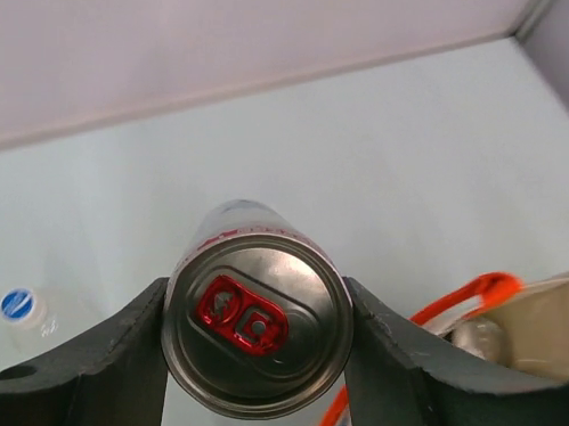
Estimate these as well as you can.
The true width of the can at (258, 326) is 5cm.
